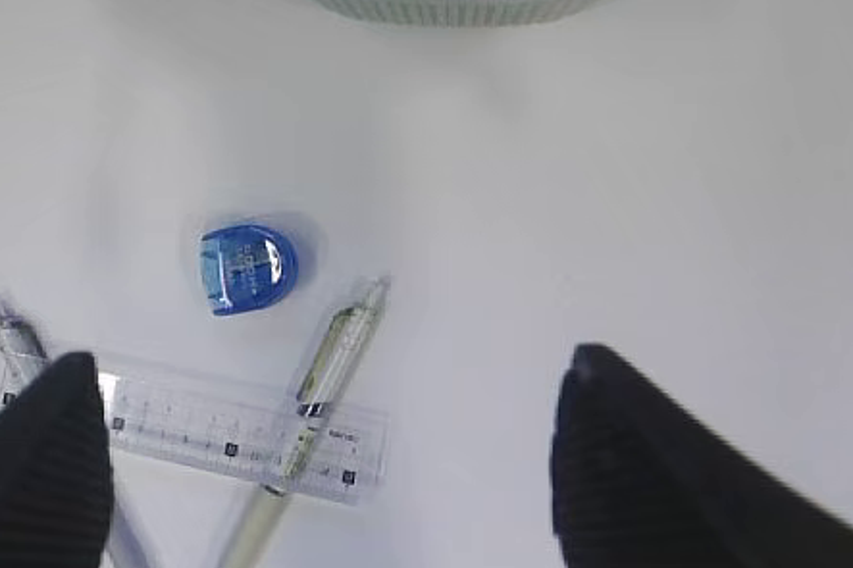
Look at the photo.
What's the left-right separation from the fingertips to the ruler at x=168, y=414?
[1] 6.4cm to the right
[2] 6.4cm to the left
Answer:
2
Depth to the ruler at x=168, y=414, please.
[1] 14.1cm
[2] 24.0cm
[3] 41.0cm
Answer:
3
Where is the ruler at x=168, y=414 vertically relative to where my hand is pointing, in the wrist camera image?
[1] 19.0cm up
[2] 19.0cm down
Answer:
2
